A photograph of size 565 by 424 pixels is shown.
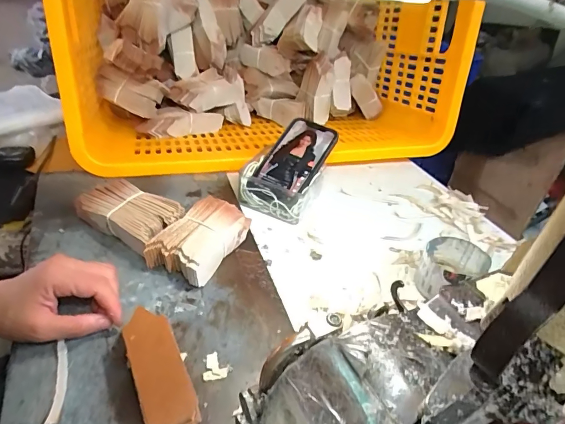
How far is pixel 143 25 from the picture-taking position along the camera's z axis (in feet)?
2.153

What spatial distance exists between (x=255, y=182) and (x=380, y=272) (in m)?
0.202

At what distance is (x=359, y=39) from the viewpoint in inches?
35.16

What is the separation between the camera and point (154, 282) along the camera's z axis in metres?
0.431

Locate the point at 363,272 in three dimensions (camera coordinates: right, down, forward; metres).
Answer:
(0.099, 0.073, 0.478)

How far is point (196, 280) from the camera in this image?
16.32 inches

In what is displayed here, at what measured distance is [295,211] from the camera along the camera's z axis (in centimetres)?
53.0

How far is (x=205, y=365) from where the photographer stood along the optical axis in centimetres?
36.0

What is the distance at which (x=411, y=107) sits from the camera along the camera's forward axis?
0.783 m

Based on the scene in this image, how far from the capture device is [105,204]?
46.3cm

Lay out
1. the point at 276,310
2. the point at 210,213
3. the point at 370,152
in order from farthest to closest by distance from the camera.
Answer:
the point at 370,152
the point at 210,213
the point at 276,310

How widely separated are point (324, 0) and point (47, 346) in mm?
770

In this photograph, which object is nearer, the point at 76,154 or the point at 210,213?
the point at 210,213

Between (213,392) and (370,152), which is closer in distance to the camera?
(213,392)

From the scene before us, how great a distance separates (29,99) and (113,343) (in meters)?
0.737

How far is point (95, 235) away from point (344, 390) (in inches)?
14.79

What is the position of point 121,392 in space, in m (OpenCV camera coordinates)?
(-0.136, 0.153, 0.335)

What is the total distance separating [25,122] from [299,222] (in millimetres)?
598

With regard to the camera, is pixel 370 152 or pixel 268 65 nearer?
pixel 370 152

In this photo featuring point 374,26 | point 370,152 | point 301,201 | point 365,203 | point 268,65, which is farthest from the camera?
point 374,26

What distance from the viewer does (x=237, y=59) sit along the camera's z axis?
2.710 feet

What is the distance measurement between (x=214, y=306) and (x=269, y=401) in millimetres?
185

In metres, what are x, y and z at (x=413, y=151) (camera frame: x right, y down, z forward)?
(0.228, -0.104, 0.680)
